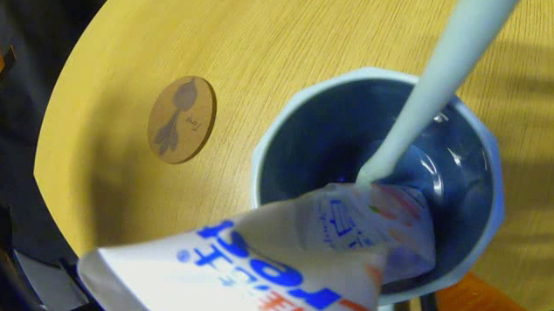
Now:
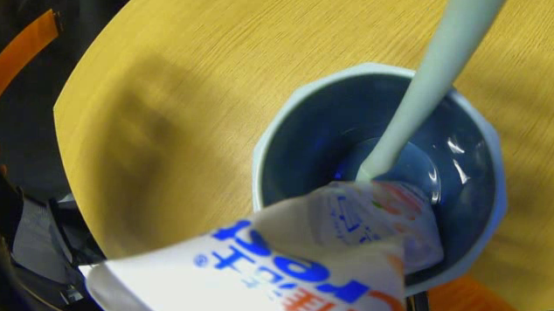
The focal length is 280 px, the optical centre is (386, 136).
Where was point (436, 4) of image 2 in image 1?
out of view
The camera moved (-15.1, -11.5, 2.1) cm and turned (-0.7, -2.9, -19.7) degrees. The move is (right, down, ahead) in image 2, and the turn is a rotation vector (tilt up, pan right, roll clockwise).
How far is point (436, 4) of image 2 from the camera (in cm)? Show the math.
Match in image 1: out of view, so can't triangulate
Depth by eye: about 21.1 cm
